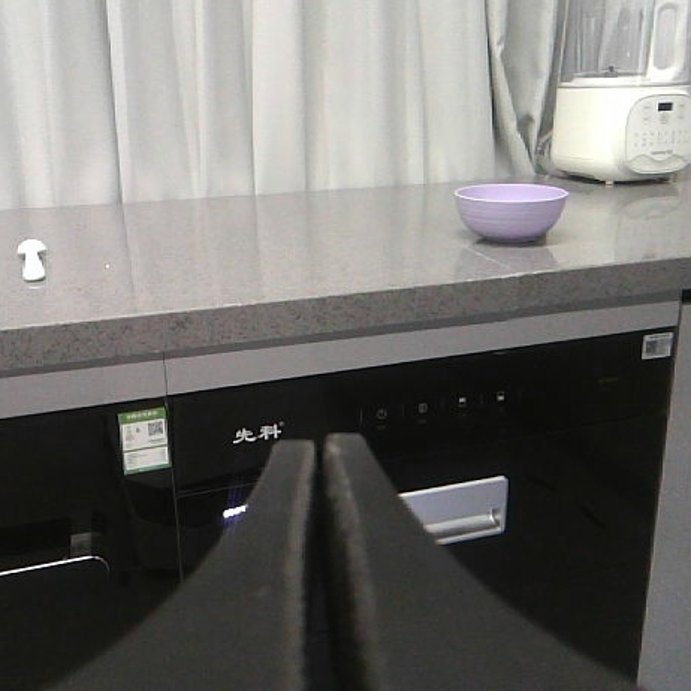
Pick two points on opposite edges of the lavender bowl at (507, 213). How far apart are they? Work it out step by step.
True span ≈ 11.4 cm
Endpoints: (459, 213), (560, 213)
Span in pixels = 560 - 459 = 101 px
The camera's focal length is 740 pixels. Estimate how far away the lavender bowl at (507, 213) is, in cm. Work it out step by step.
Distance from the camera = focal length × true span / span in pixels = 740 × 11.4 / 101 = 83.5 cm
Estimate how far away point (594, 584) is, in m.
0.942
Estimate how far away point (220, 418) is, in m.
0.737
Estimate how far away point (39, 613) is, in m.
0.731
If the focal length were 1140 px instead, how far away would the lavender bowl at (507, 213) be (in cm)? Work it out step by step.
Distance from the camera = focal length × true span / span in pixels = 1140 × 11.4 / 101 = 128.7 cm
